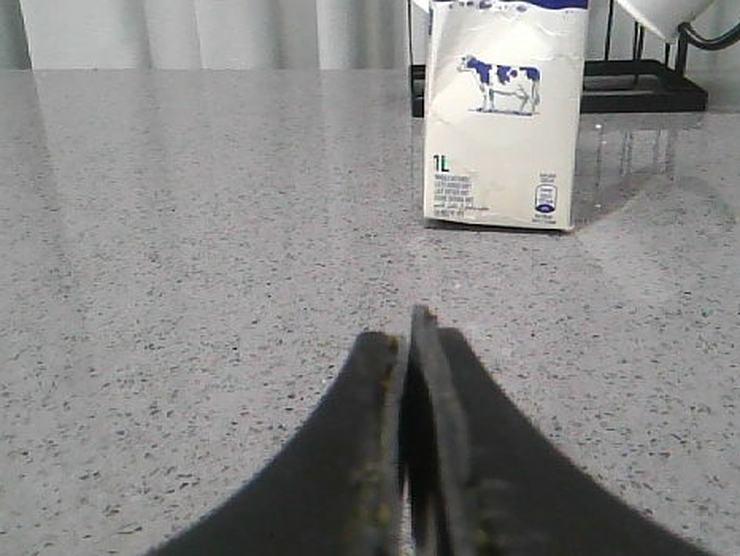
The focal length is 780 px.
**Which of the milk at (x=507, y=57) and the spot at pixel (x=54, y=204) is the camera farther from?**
the spot at pixel (x=54, y=204)

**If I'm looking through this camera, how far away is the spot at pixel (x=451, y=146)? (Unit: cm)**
~37.3 cm

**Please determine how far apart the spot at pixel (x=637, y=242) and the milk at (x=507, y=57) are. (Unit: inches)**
~4.4 in

